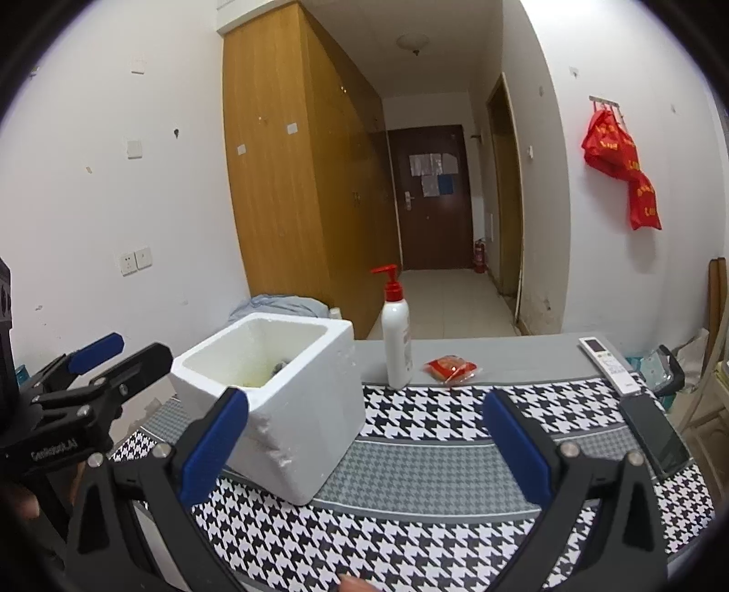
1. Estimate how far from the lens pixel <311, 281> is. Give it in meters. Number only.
1.585
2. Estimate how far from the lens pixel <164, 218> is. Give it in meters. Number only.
1.038
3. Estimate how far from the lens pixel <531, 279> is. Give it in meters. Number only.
1.698
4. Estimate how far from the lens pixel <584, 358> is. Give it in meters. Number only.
0.414
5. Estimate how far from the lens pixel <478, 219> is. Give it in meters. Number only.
3.468
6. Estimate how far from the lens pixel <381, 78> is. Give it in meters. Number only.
2.407
